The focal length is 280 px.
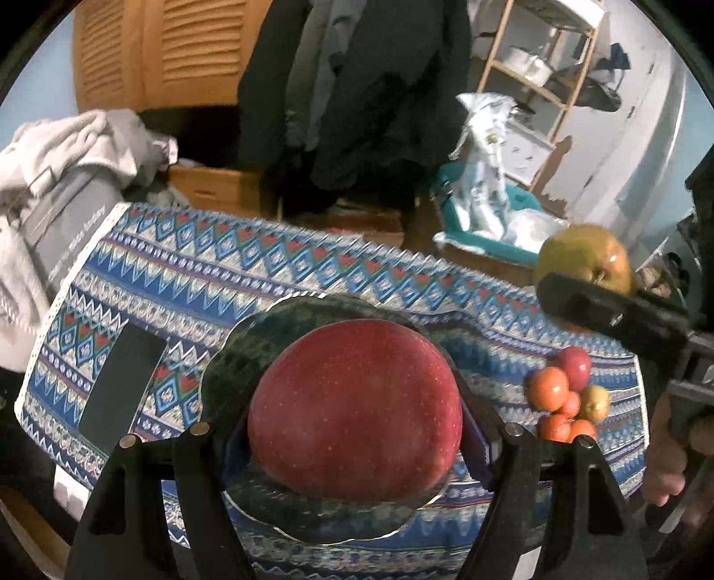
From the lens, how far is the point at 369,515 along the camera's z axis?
0.668 feet

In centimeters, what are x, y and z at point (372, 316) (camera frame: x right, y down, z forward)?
(1.8, 1.5, 28.4)

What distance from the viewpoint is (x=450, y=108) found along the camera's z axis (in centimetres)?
42.1

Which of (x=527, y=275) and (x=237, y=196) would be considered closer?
(x=527, y=275)

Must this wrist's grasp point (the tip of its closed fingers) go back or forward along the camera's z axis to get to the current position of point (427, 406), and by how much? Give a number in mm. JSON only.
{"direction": "back", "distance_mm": 63}

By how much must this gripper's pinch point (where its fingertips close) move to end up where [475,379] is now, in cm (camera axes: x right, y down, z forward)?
(14.1, 5.6, 15.9)

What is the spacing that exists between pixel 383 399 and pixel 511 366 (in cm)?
34.5

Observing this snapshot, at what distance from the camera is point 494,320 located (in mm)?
357

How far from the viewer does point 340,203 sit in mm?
821

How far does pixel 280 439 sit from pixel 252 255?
0.31 meters

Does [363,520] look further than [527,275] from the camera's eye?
No

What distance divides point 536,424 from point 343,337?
14.64 inches

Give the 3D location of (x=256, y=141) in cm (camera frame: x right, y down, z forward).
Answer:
(-20.7, -33.6, 47.7)

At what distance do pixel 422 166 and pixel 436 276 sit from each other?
12.62 inches

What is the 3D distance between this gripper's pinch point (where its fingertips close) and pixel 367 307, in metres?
0.16

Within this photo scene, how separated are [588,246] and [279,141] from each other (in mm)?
568

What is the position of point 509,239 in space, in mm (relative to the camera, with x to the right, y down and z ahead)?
(361, -145, 559)

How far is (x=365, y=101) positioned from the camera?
0.38 meters

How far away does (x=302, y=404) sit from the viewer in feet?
0.21

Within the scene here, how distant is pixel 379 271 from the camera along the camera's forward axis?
36.1 cm

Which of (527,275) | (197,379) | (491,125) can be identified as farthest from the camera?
(527,275)

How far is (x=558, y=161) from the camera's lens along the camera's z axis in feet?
4.01

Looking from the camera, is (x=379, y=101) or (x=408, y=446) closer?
(x=408, y=446)

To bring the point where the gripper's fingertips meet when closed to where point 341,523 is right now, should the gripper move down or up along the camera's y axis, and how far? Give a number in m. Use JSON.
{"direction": "down", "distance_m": 0.173}

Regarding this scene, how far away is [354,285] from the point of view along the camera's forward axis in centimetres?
34.8

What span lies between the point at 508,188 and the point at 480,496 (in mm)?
774

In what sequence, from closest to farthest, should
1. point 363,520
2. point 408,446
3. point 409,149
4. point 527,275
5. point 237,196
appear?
point 408,446, point 363,520, point 409,149, point 527,275, point 237,196
